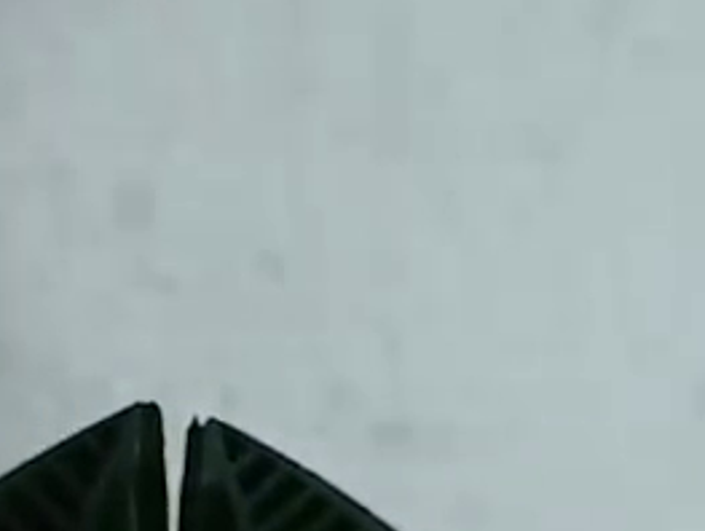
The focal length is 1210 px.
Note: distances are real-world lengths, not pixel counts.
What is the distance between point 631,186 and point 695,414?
0.147 ft

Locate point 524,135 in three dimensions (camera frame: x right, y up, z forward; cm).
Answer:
(2.6, 2.0, 18.7)

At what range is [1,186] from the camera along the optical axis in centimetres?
19.1

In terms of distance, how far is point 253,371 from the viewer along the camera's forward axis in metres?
0.21

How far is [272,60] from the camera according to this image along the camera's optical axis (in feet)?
0.59

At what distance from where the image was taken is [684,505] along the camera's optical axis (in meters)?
0.22

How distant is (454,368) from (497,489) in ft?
0.09

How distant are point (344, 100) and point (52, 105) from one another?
0.149 ft

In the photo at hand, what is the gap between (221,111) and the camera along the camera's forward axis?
185 mm

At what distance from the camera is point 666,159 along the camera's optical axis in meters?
0.19

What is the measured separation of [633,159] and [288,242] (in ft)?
0.18

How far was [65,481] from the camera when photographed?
0.372 ft

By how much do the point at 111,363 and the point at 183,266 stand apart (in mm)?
24

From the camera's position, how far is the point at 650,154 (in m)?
0.19

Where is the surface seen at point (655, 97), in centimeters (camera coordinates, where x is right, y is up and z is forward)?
(4.4, 2.5, 18.4)

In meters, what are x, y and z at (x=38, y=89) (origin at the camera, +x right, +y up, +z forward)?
(-0.048, 0.027, 0.183)

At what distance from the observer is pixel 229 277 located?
0.20 m
